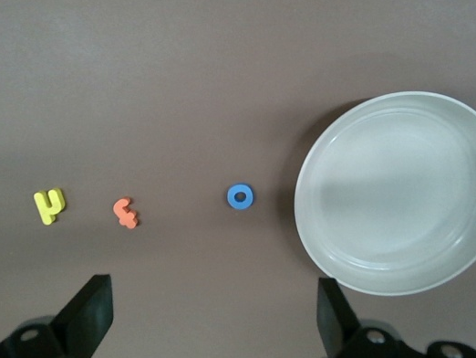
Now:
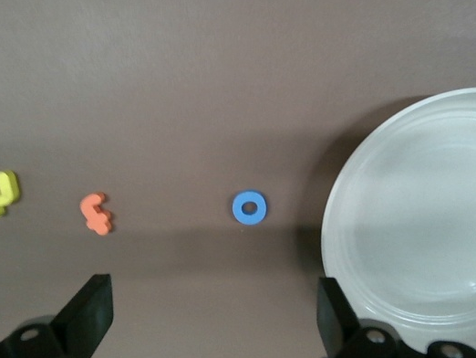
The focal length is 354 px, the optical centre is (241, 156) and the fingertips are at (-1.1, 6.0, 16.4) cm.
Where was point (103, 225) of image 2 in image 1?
[132, 221]
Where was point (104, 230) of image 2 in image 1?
[133, 225]
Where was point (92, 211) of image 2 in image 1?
[122, 211]
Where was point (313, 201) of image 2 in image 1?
[287, 185]
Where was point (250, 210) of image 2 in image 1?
[241, 198]
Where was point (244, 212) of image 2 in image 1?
[237, 200]
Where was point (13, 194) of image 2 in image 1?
[61, 205]
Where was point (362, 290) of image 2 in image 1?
[326, 244]
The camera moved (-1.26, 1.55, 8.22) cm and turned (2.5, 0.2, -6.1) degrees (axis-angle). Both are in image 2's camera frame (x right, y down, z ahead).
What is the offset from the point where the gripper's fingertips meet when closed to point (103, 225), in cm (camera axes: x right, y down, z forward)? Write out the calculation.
Match in image 1: (132, 221)
Lens distortion: small
Without the rotation = (132, 221) rotated by (-2.5, -0.2, 6.1) degrees = (123, 225)
Disparity in x = 123 - 103 = 20 px
Pixels from centre = 123 - 241 = -118 px
Depth = (focal length · move right - pixels from centre · move ahead) / disparity = (354 · (-1.26) - (-118) · 8.22) / 20 = (-446.04 - (-969.96)) / 20 = 523.92 / 20 = 26.2 cm
Right of the camera = (x - centre x) · depth / focal length = (103 - 241) · 26.2 / 354 = -10.2 cm
Down from the camera = (y - centre y) · depth / focal length = (225 - 156) · 26.2 / 354 = 5.1 cm
From the fingertips = (right, down, depth) - fingertips = (-10.2, 5.1, 26.2) - (-1.1, 6.0, 16.4) = (-9.1, -0.9, 9.8) cm
Would the fingertips close on that exact spot? no
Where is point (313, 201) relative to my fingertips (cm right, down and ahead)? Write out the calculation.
Match in image 1: (287, 185)
Lens distortion: small
Without the rotation = (287, 185) rotated by (-2.5, -0.2, 6.1) degrees = (282, 205)
Disparity in x = 282 - 313 = -31 px
Pixels from centre = 282 - 241 = 41 px
Depth = (focal length · move right - pixels from centre · move ahead) / disparity = (354 · (-1.26) - 41 · 8.22) / (-31) = (-446.04 - 337.02) / (-31) = -783.06 / (-31) = 25.3 cm
Right of the camera = (x - centre x) · depth / focal length = (313 - 241) · 25.3 / 354 = 5.1 cm
Down from the camera = (y - centre y) · depth / focal length = (201 - 156) · 25.3 / 354 = 3.2 cm
From the fingertips = (right, down, depth) - fingertips = (5.1, 3.2, 25.3) - (-1.1, 6.0, 16.4) = (6.2, -2.8, 8.9) cm
Would the fingertips close on that exact spot? no
